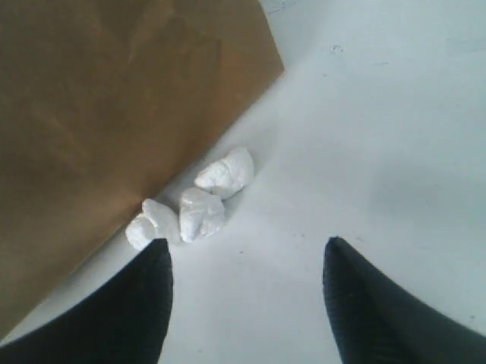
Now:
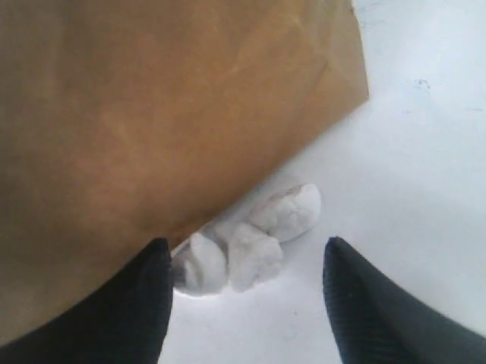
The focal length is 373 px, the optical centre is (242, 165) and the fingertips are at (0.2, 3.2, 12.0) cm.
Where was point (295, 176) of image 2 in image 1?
[232, 144]
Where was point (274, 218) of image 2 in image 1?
[215, 180]
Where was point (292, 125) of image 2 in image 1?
[210, 100]
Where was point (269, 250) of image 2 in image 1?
[213, 207]
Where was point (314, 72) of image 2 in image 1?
[210, 51]
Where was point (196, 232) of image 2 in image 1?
[147, 198]
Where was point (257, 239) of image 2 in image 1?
[202, 199]
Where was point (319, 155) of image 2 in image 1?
[250, 124]
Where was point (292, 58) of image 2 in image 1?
[181, 41]
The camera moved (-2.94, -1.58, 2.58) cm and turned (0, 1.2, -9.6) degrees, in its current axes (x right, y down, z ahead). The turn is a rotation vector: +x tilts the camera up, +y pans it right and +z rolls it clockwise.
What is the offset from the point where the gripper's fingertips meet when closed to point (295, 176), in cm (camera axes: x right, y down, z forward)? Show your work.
In image 1: (232, 144)
Lens distortion: small
With the camera's turn undone = (232, 144) rotated by (0, -1.2, 9.6) degrees = (228, 142)
Parallax in x = 228 - 295 = -67 px
Pixels from centre = 228 - 242 = -14 px
Depth = (focal length × move right - pixels from centre × move ahead) / parallax = (373 × (-2.94) - (-14) × 2.58) / (-67) = (-1096.62 - (-36.12)) / (-67) = -1060.5 / (-67) = 15.8 cm
Right of the camera = (x - centre x) × depth / focal length = (295 - 242) × 15.8 / 373 = 2.2 cm
Down from the camera = (y - centre y) × depth / focal length = (176 - 165) × 15.8 / 373 = 0.5 cm
Offset = (right, down, depth) - fingertips = (2.2, 0.5, 15.8) - (0.2, 3.2, 12.0) = (2.0, -2.7, 3.8) cm
Would the fingertips close on that exact spot? no
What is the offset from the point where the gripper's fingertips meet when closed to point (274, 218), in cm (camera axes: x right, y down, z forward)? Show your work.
In image 1: (215, 180)
Lens distortion: small
With the camera's turn undone = (215, 180) rotated by (0, -1.2, 9.6) degrees = (205, 175)
Parallax in x = 205 - 274 = -69 px
Pixels from centre = 205 - 242 = -37 px
Depth = (focal length × move right - pixels from centre × move ahead) / parallax = (373 × (-2.94) - (-37) × 2.58) / (-69) = (-1096.62 - (-95.46)) / (-69) = -1001.16 / (-69) = 14.5 cm
Right of the camera = (x - centre x) × depth / focal length = (274 - 242) × 14.5 / 373 = 1.2 cm
Down from the camera = (y - centre y) × depth / focal length = (218 - 165) × 14.5 / 373 = 2.1 cm
Offset = (right, down, depth) - fingertips = (1.2, 2.1, 14.5) - (0.2, 3.2, 12.0) = (1.0, -1.1, 2.5) cm
Would the fingertips close on that exact spot? no
